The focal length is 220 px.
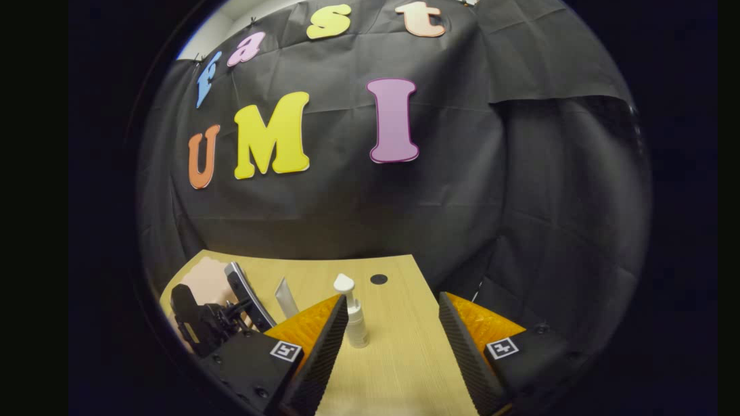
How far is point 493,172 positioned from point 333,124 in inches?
23.43

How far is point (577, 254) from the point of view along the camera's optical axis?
1.355 ft

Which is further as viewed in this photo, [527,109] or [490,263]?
[490,263]

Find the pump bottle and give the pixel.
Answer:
[354, 316]

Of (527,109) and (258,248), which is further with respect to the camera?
(258,248)

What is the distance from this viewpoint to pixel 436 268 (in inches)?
32.69

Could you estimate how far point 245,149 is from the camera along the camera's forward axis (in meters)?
0.681

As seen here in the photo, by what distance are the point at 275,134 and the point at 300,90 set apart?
0.188m

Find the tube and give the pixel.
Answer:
[287,297]

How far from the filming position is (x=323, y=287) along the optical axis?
0.628 meters

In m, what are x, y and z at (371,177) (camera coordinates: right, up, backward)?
(0.003, 0.113, -0.717)

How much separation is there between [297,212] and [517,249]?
804mm

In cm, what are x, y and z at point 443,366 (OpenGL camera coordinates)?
(13.6, -35.5, -31.4)

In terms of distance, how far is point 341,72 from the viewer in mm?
614

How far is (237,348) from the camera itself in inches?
2.47

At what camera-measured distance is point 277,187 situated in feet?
2.386

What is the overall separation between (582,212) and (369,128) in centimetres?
70.8

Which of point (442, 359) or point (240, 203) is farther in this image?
point (240, 203)

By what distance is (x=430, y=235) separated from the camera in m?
0.786
